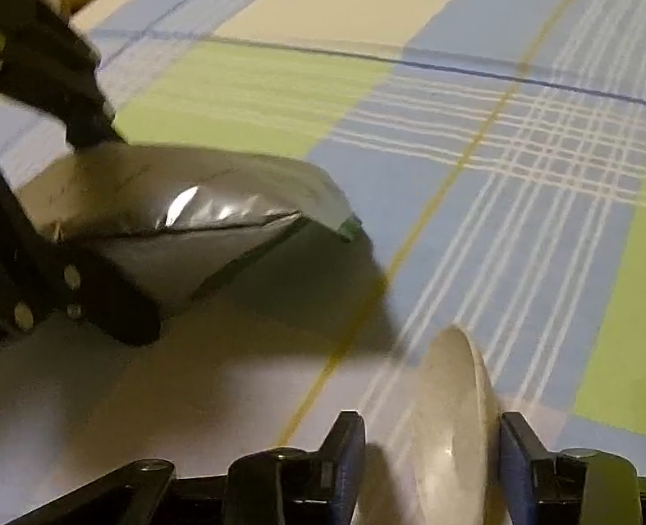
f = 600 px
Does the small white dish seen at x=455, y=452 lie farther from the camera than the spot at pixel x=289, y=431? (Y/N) N.
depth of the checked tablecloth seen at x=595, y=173 23.0 cm.
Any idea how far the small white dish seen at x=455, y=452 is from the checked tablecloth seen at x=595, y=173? 14.3 cm.
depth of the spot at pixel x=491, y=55 30.5 cm.
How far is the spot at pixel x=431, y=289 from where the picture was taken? 20.8 cm.
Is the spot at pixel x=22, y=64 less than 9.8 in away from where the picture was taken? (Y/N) Y.
